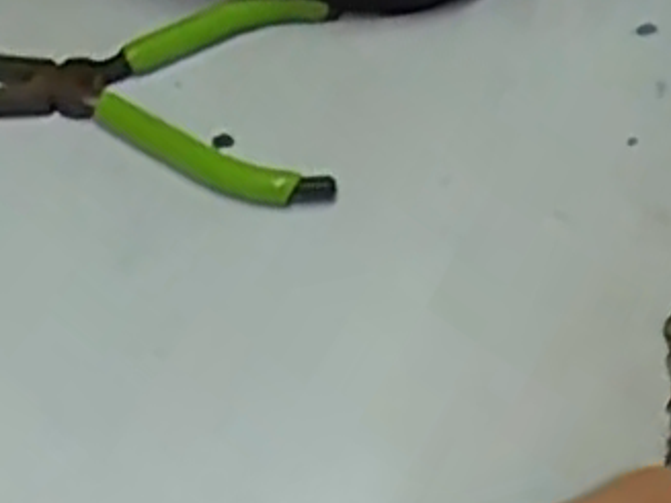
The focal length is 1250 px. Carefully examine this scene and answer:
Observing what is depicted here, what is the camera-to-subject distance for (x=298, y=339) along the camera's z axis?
0.309m

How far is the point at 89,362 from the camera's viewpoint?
0.982 feet

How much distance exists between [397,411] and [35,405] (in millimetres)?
83

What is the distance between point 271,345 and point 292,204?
4.2 cm

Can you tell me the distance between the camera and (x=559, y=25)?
0.379 m

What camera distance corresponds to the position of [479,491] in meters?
0.283

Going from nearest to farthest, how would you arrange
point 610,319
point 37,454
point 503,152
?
1. point 37,454
2. point 610,319
3. point 503,152

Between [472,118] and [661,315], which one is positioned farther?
[472,118]

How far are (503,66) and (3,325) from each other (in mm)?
158

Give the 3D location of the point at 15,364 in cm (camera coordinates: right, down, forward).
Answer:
(-7.4, 2.6, 29.7)

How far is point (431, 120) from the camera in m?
0.347

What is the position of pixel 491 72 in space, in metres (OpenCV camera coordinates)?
(0.045, -0.052, 0.361)

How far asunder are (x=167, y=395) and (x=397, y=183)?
0.282 ft

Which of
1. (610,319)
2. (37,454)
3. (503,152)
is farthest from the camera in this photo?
(503,152)

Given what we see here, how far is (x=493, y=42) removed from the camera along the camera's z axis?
0.370 meters

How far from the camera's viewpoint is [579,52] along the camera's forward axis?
0.371 m

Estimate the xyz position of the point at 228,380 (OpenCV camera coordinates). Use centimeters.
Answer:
(-2.5, 3.1, 29.9)

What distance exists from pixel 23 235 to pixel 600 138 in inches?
6.24

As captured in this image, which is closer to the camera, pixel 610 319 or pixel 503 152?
pixel 610 319

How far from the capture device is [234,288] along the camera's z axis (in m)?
0.316

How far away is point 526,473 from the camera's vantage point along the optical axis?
28.6cm
